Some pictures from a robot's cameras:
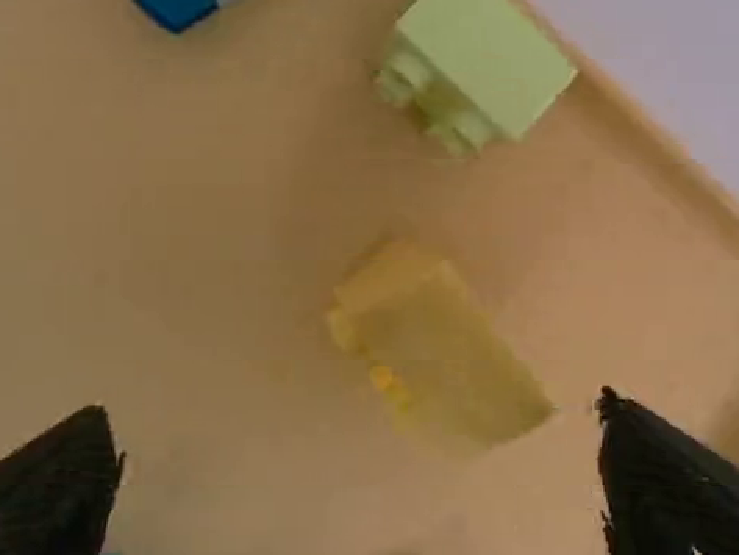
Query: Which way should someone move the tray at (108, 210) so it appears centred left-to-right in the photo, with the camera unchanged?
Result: right
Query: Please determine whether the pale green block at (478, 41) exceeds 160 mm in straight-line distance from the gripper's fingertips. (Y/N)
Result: N
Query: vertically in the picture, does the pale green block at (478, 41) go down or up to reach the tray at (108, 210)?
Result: down
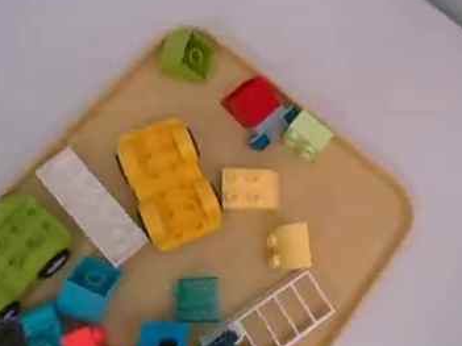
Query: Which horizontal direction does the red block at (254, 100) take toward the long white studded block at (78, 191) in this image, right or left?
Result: left
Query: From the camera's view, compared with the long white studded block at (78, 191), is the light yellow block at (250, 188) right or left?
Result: right
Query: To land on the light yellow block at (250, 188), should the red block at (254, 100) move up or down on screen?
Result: down
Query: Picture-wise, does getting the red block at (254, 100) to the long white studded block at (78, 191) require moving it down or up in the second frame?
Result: down
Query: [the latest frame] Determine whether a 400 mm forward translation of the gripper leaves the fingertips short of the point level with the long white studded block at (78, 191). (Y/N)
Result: N
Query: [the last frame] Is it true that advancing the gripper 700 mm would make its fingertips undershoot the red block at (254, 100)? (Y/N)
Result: N
